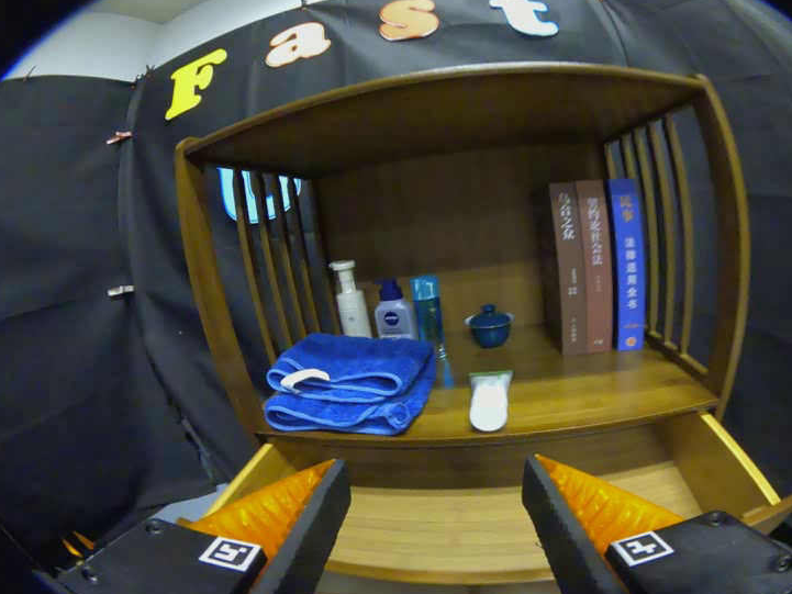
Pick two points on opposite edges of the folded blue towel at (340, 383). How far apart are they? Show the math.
Physical span ≈ 19.7 cm
Opposite edges: (266, 380), (432, 388)
Span in pixels = sqrt((432 - 266)^2 + (388 - 380)^2) = 166 px
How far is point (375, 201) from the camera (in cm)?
60.1
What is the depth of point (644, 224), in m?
0.424
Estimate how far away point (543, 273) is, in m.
0.584
